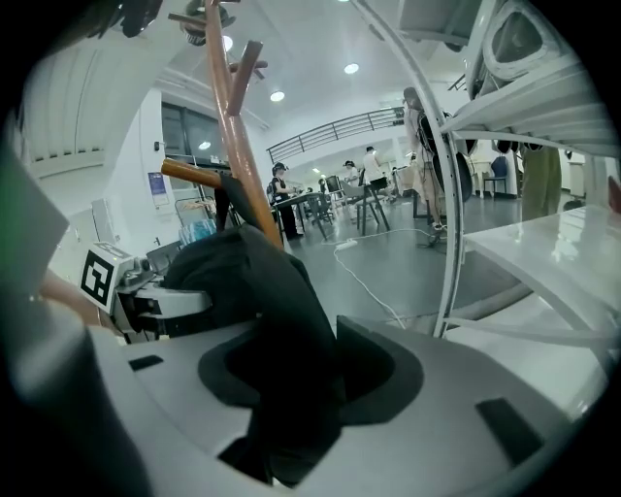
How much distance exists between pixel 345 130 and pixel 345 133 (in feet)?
0.38

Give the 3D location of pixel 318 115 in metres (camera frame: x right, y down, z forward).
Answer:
(0.311, -4.772, 4.343)

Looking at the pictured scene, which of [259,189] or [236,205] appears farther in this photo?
[259,189]

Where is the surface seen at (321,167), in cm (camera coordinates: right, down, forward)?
(42.6, -294.1, 511.0)

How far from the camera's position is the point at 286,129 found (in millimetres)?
4728

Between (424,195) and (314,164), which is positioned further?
(314,164)

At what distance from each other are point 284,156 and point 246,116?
209.6cm

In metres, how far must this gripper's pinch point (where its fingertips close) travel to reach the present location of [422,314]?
0.73

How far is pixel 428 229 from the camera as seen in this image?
1.35 metres

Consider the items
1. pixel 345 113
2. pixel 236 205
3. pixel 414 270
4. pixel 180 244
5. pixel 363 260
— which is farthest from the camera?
pixel 345 113

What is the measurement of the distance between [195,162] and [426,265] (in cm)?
467.1

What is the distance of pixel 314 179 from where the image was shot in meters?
5.22

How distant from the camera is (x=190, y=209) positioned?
2.57 meters

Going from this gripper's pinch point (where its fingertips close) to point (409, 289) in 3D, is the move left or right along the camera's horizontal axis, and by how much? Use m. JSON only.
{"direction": "right", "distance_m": 0.572}

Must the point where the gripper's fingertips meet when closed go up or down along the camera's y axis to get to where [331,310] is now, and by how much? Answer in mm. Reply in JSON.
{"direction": "down", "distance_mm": 317}

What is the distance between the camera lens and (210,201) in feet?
10.21

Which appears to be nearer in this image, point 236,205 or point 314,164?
point 236,205

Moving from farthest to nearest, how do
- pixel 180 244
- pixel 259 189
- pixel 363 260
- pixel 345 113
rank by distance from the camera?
pixel 345 113, pixel 180 244, pixel 363 260, pixel 259 189

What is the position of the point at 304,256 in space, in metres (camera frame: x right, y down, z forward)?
(-0.076, 0.136, 1.798)

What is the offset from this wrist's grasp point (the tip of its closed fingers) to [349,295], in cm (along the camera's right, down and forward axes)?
(25.0, 25.4, 75.2)

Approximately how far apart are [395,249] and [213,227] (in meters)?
2.52

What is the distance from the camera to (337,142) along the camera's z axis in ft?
15.38

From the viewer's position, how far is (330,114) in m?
4.26

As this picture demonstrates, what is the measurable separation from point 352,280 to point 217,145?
5.28 m

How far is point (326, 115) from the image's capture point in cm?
431.6

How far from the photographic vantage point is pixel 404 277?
0.84 meters

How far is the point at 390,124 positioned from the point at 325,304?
6.31 m
